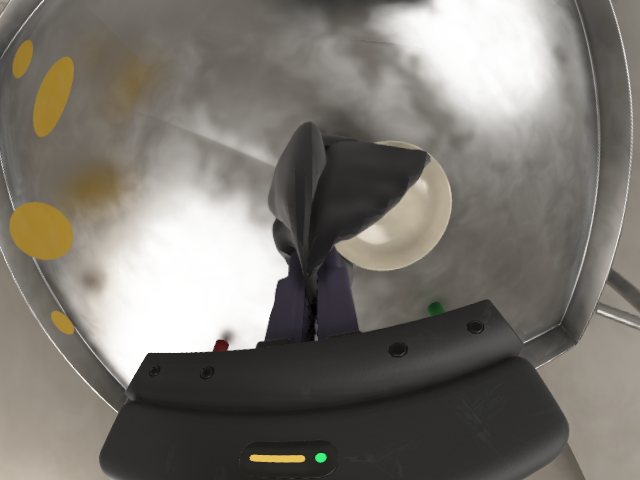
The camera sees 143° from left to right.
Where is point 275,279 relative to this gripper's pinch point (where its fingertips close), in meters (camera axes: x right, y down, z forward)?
(-0.062, 0.044, 0.209)

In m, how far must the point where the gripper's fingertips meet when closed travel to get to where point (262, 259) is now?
0.210

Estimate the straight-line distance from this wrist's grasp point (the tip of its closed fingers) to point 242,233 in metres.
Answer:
0.206

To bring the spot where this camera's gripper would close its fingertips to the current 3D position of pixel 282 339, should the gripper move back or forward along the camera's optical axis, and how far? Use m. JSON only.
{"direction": "back", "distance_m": 0.073}

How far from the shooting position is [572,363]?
3.232 ft

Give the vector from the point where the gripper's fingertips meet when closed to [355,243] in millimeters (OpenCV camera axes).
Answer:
(46, -8, 163)

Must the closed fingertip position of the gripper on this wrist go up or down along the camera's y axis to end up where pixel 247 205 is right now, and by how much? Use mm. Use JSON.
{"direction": "up", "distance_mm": 56}

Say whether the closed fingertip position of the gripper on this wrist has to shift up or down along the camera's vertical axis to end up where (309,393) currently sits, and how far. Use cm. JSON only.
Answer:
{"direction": "down", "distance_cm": 2.1}

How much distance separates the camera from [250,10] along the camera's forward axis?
210 millimetres

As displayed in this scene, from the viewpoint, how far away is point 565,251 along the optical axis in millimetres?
356

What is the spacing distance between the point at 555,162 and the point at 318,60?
0.402 metres

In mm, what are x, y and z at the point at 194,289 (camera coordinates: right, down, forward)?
(-199, 79, 369)

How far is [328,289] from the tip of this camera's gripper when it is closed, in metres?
0.048

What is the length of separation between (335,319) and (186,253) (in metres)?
0.325

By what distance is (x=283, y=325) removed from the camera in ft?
0.295

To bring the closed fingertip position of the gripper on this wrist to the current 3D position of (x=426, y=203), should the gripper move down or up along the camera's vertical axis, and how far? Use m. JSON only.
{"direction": "up", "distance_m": 0.058}

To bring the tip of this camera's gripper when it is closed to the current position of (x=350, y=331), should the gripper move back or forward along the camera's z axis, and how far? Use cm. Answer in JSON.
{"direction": "back", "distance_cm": 7.2}

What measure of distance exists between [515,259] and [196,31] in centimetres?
59.1

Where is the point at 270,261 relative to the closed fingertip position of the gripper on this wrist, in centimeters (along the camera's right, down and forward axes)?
(-6.6, 1.7, 19.7)

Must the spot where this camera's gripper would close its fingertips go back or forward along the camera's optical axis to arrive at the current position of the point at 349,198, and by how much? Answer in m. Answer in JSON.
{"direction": "back", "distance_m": 0.022}
